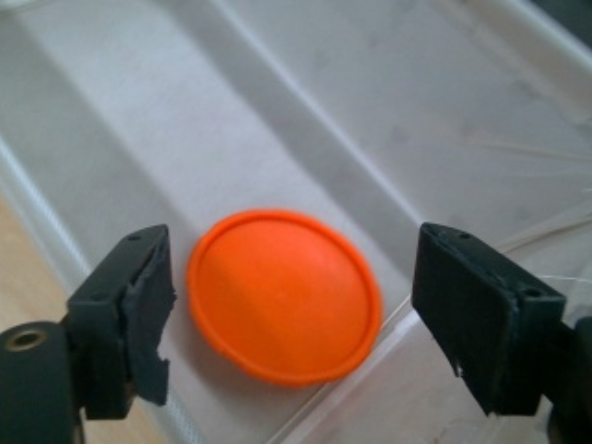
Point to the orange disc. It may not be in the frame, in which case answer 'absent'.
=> (x=285, y=295)
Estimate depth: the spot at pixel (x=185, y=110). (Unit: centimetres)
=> 36.8 centimetres
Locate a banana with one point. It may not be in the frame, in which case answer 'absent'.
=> absent
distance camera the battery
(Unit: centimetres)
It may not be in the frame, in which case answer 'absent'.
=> absent
